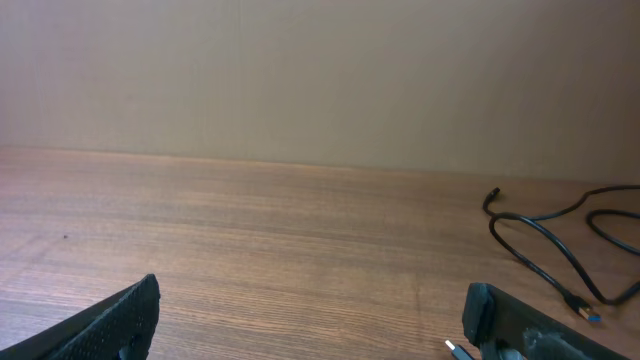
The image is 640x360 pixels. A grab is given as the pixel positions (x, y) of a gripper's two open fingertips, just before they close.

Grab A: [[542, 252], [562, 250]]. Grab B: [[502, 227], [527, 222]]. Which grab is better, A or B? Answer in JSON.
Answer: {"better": "A", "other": "off_balance"}

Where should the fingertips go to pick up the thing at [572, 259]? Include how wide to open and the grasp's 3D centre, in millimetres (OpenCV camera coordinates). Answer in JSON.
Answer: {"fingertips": [[540, 258], [576, 255]], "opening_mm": 48, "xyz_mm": [288, 93, 383]}

